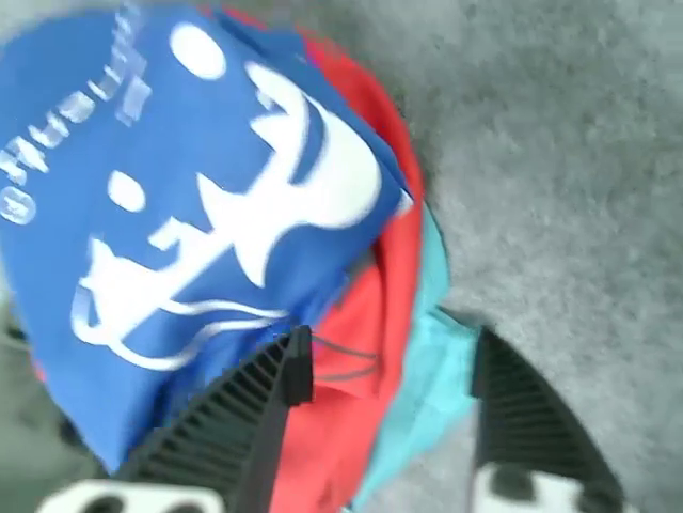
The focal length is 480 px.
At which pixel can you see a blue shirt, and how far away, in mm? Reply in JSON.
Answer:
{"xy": [183, 192], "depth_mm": 133}

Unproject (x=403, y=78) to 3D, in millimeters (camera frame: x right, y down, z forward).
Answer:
(30, -84, 226)

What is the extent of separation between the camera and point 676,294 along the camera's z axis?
8.79 inches

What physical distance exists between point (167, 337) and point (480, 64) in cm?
17.8

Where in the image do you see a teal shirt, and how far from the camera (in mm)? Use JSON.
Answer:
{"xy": [427, 374], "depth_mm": 238}

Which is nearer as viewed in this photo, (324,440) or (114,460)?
(114,460)

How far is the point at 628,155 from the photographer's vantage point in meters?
0.217

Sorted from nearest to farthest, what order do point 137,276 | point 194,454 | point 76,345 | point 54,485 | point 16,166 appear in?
point 194,454
point 137,276
point 76,345
point 16,166
point 54,485

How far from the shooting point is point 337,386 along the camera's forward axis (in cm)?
19.6

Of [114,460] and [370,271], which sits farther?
[370,271]

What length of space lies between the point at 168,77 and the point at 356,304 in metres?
0.106

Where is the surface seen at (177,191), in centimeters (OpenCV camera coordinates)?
(-4.5, -1.8, 13.3)

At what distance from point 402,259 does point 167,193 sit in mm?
101

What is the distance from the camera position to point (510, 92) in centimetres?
22.0

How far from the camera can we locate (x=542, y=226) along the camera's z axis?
0.228 m

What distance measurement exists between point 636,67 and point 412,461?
21.7 cm

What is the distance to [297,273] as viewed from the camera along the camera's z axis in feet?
0.504

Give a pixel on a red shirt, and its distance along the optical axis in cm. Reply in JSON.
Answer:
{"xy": [374, 310], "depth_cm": 19.5}

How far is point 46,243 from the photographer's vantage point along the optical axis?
174 mm

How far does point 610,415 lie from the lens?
0.776 feet
